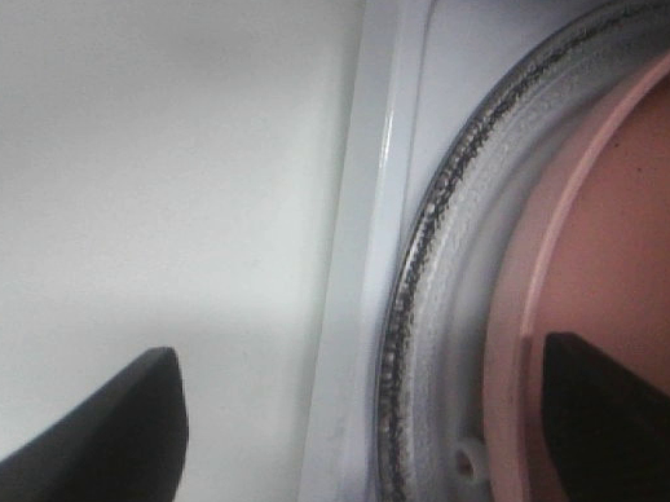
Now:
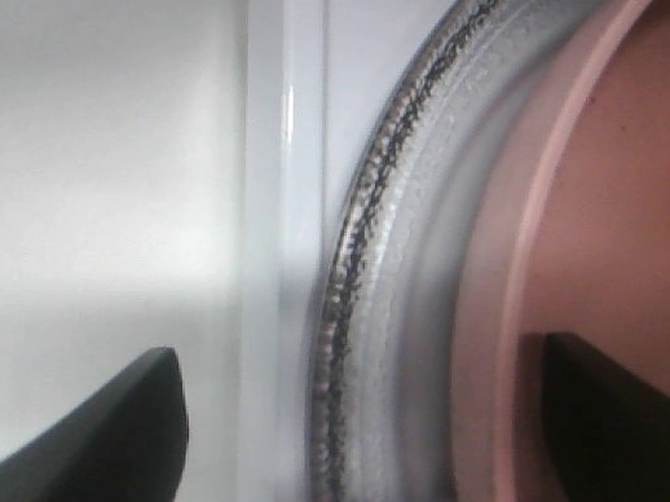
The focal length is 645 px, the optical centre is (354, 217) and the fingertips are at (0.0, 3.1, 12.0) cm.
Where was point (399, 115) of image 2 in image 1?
[468, 141]
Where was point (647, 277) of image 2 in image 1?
[646, 288]
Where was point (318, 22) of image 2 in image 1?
[417, 61]
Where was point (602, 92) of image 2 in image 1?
[624, 139]
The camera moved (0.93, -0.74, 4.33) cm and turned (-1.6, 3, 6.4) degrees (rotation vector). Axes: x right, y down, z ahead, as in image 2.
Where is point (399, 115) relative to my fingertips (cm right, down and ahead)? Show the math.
In image 1: (468, 141)
Lens distortion: small
With the camera's turn undone = (468, 141) rotated by (1.6, -3, -6.4) degrees = (424, 113)
Parallax in x = 424 - 399 = 25 px
Pixels from centre = 424 - 354 = 70 px
Depth = (focal length * move right - pixels from centre * move ahead) / parallax = (645 * 0.93 - 70 * 4.33) / 25 = (599.85 - 303.1) / 25 = 296.75 / 25 = 11.9 cm
Right of the camera = (x - centre x) * depth / focal length = (399 - 354) * 11.9 / 645 = 0.8 cm
Down from the camera = (y - centre y) * depth / focal length = (115 - 217) * 11.9 / 645 = -1.9 cm
From the fingertips = (right, down, depth) - fingertips = (0.8, -1.9, 11.9) - (0.0, 3.1, 12.0) = (0.8, -5.0, -0.1) cm
Between the fingers? no
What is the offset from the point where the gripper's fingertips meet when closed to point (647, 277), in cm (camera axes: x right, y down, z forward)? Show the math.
In image 1: (646, 288)
Lens distortion: small
With the camera's turn undone = (646, 288) rotated by (1.6, -3, -6.4) degrees = (611, 238)
Parallax in y = 238 - 277 = -39 px
Pixels from centre = 238 - 217 = 21 px
Depth = (focal length * move down - pixels from centre * move ahead) / parallax = (645 * (-0.74) - 21 * 4.33) / (-39) = (-477.3 - 90.93) / (-39) = -568.23 / (-39) = 14.6 cm
Right of the camera = (x - centre x) * depth / focal length = (647 - 354) * 14.6 / 645 = 6.6 cm
Down from the camera = (y - centre y) * depth / focal length = (277 - 217) * 14.6 / 645 = 1.4 cm
From the fingertips = (right, down, depth) - fingertips = (6.6, 1.4, 14.6) - (0.0, 3.1, 12.0) = (6.6, -1.7, 2.6) cm
Between the fingers? no
